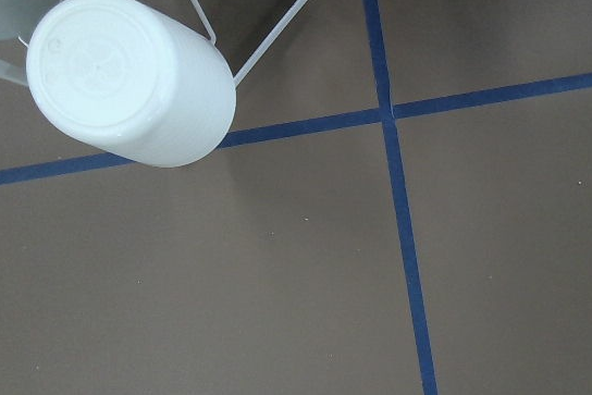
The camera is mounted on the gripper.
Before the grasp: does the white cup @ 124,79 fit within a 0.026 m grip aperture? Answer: Nope
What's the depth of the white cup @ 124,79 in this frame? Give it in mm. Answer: I'd say 192 mm.
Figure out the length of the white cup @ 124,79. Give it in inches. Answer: Around 4 in, longest side.
